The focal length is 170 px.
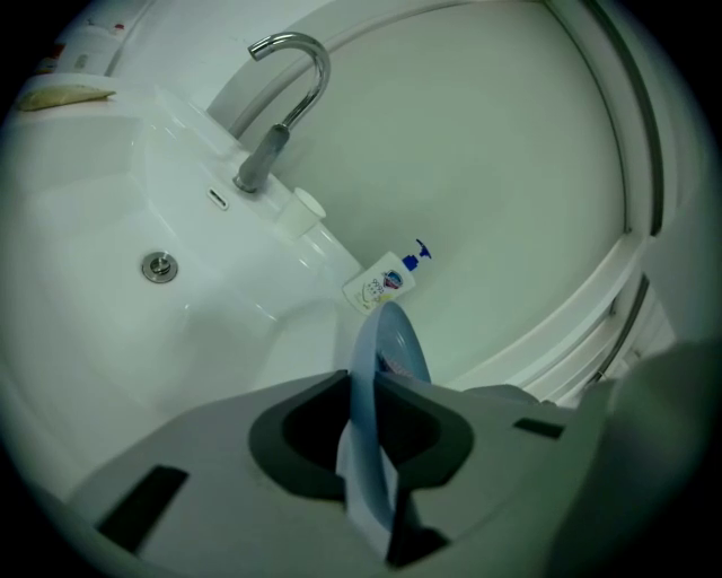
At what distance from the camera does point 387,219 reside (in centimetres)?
48.3

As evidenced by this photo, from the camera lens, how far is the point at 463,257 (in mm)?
540

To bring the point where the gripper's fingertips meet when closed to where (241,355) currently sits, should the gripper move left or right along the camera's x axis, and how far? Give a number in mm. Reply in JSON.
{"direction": "left", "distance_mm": 203}

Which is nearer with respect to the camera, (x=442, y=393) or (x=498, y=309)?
(x=442, y=393)

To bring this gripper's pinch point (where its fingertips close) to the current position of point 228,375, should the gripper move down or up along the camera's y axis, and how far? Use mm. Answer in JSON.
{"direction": "down", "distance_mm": 81}

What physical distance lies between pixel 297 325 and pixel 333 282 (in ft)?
0.384

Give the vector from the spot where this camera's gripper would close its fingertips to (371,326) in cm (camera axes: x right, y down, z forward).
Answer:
(0.1, -2.5, 1.3)

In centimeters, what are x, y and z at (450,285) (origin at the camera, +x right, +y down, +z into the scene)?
(34.1, -1.2, 59.3)

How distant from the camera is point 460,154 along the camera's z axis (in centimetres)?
38.2

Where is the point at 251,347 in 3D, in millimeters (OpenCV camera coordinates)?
(-188, 102, 258)

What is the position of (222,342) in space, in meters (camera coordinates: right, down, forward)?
(-0.221, 0.088, 0.225)

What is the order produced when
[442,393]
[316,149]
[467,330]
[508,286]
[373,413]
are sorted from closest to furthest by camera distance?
1. [442,393]
2. [373,413]
3. [316,149]
4. [508,286]
5. [467,330]

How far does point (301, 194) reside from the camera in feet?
0.865

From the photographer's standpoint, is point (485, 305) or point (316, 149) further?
point (485, 305)

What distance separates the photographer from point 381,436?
0.081 metres

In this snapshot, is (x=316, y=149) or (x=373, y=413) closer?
(x=373, y=413)

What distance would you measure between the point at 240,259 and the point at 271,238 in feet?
0.225

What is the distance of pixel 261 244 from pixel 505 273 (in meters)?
0.831

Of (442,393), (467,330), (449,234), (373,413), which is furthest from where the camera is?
(467,330)

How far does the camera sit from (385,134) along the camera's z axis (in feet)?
1.209

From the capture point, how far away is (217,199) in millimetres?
218

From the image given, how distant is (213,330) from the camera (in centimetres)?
22.2

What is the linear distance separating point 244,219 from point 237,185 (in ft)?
0.242

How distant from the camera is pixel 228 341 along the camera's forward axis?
23.3 cm

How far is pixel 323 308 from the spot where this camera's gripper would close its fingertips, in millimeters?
246

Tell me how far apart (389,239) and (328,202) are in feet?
0.702
